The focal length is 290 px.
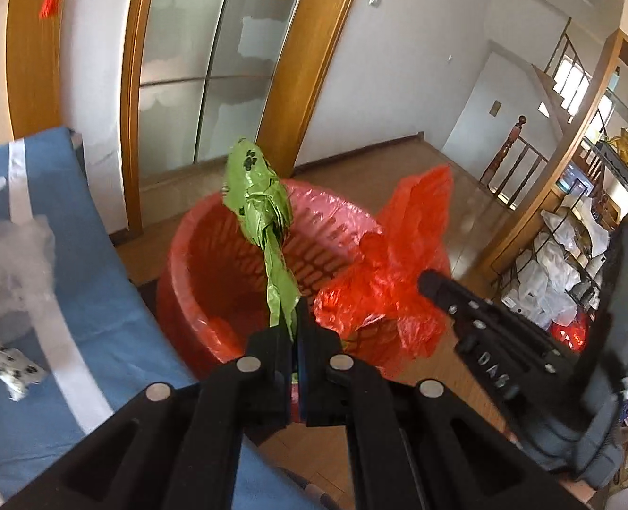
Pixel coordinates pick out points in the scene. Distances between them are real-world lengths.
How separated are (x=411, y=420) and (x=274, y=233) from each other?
101mm

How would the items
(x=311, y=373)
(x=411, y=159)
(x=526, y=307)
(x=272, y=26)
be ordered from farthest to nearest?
(x=411, y=159) > (x=526, y=307) > (x=272, y=26) > (x=311, y=373)

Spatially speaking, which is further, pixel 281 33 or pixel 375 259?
pixel 281 33

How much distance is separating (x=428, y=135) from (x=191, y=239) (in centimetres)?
432.6

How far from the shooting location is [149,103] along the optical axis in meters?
0.976

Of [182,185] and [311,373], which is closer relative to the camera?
[311,373]

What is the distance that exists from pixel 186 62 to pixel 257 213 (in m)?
1.265

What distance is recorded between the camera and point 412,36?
1615 millimetres

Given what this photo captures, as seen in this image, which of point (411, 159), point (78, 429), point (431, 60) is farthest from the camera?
point (411, 159)

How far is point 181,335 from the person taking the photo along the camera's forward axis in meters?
0.214

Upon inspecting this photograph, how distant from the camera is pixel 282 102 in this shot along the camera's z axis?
1447 millimetres

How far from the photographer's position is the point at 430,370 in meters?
1.120

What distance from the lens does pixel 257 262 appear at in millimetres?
451

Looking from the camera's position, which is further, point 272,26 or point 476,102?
point 476,102

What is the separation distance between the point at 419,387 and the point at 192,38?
1.357m

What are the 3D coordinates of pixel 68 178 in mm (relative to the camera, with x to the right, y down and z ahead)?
(-282, -84, 237)

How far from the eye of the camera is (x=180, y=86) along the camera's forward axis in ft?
3.408

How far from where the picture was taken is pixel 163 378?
0.164 m

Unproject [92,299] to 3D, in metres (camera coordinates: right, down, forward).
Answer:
(-0.170, 0.038, 0.176)

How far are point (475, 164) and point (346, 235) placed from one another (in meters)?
4.824

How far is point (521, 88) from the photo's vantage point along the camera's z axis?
3.403 meters

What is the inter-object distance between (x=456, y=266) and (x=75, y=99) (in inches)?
82.67

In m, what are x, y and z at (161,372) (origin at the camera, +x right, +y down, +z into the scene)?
(-0.101, 0.082, 0.166)
